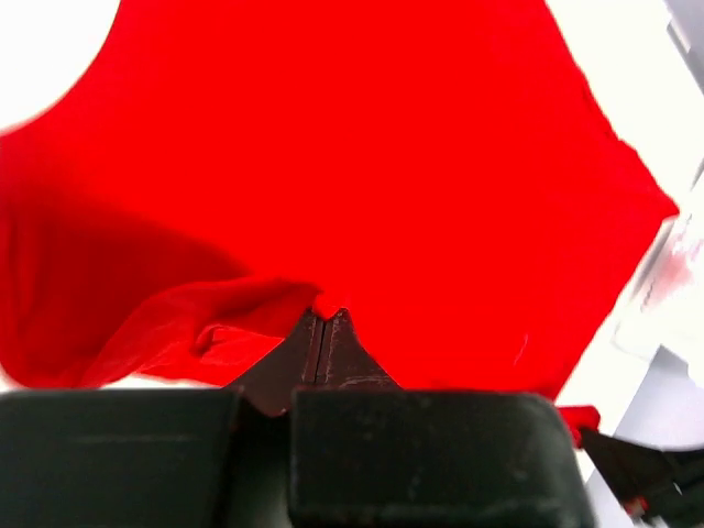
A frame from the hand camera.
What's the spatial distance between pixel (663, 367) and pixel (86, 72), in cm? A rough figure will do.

88 cm

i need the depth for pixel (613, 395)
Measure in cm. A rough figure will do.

66 cm

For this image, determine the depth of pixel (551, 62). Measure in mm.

367 mm

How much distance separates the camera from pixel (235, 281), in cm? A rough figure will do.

29 cm

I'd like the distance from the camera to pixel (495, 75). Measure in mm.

344 mm

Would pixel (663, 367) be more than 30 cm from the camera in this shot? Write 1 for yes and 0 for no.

1

